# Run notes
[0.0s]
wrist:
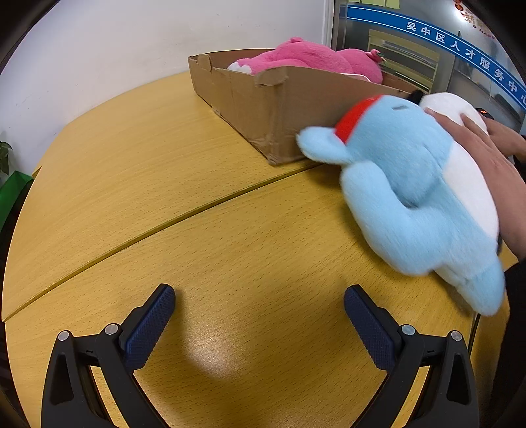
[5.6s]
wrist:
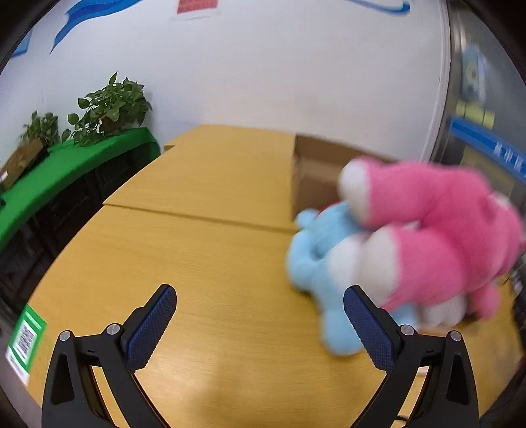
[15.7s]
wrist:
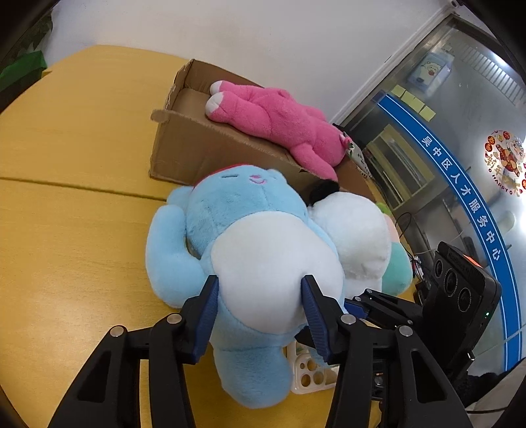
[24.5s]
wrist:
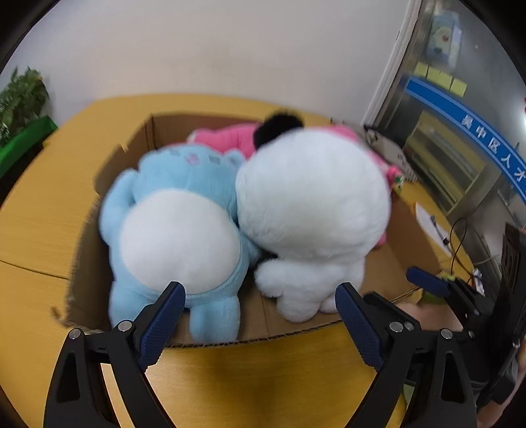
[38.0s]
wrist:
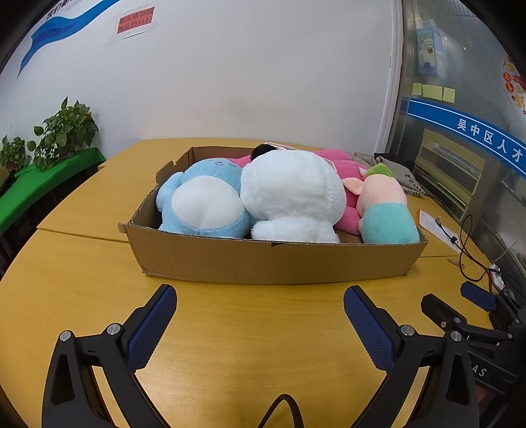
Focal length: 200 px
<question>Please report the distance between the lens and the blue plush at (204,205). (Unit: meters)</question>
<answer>0.249 meters.</answer>
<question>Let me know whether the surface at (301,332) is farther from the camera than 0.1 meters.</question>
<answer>Yes.</answer>
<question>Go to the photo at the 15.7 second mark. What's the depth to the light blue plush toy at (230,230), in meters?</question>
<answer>0.138 meters.</answer>
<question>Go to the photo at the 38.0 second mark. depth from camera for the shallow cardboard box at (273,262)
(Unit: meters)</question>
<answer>0.230 meters.</answer>
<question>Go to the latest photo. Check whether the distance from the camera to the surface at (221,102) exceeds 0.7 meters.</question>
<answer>Yes.</answer>
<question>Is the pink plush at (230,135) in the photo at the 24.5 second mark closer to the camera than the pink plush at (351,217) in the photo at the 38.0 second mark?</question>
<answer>Yes.</answer>
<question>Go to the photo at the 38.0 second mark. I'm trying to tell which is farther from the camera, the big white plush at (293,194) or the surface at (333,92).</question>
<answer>The surface at (333,92).</answer>
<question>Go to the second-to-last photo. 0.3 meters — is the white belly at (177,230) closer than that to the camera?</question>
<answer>Yes.</answer>
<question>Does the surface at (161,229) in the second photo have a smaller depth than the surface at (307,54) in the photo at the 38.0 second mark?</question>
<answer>Yes.</answer>
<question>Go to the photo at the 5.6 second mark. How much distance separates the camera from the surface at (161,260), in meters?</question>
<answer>0.246 meters.</answer>
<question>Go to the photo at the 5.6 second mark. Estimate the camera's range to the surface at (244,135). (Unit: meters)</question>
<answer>0.784 meters.</answer>
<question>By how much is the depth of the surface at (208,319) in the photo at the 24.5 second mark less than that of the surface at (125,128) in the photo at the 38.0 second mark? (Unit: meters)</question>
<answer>0.698 meters.</answer>
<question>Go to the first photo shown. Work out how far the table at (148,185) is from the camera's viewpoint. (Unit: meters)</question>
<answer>0.171 meters.</answer>
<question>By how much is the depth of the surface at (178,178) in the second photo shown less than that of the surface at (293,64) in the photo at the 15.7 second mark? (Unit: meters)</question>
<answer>0.298 meters.</answer>
